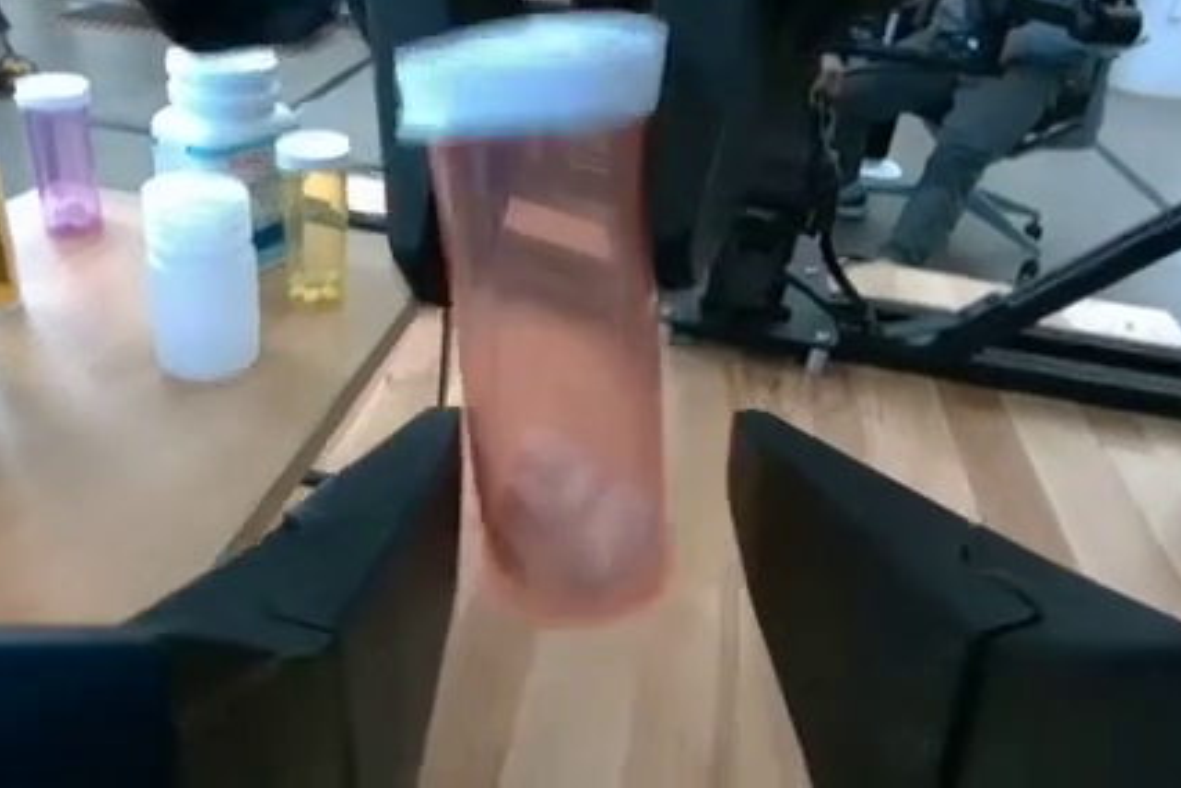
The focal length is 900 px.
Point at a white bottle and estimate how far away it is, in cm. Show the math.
Location: (222, 123)
Opposite edges: (156, 157), (272, 157)
Size in the image = 272 - 156 = 116 px
True size ≈ 4.1 cm
Distance = focal length × true size / size in the image = 900 × 4.1 / 116 = 31.8 cm
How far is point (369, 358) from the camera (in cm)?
31.4
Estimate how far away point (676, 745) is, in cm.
35.2
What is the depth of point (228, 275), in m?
0.28
